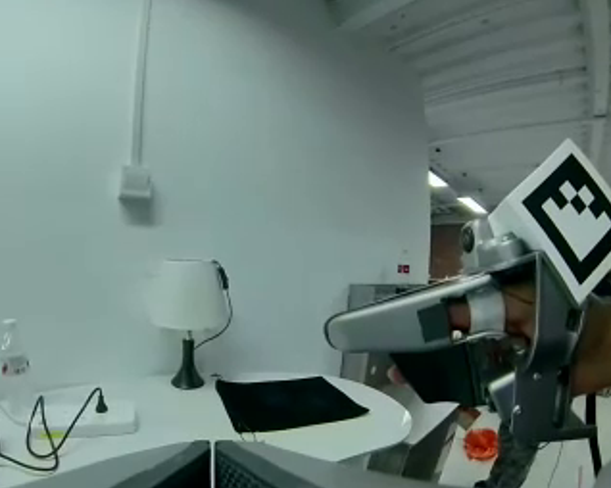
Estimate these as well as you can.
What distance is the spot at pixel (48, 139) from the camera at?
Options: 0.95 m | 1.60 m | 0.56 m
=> 0.56 m
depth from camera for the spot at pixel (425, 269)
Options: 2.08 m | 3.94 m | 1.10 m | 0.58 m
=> 2.08 m
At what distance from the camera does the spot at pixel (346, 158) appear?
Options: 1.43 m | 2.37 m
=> 1.43 m
